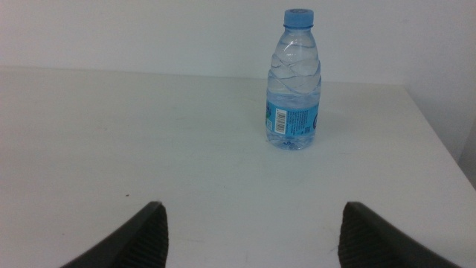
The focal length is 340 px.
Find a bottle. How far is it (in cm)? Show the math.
Pixel: (293, 80)
Edges: (268, 77), (320, 81)
Span in pixels = sqrt((320 - 268)^2 + (81 - 77)^2) = 52 px
Real span: about 6.1 cm
Distance = focal length * real span / span in pixels = 340 * 6.1 / 52 = 39.9 cm
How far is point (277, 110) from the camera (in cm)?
40.2
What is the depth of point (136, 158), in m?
0.416
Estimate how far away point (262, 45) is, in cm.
61.1
